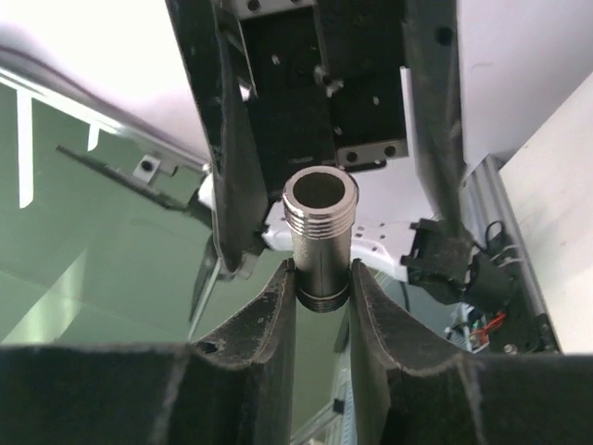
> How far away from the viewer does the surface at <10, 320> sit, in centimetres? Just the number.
150.0
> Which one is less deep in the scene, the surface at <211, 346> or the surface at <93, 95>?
surface at <211, 346>
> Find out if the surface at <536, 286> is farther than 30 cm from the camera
yes
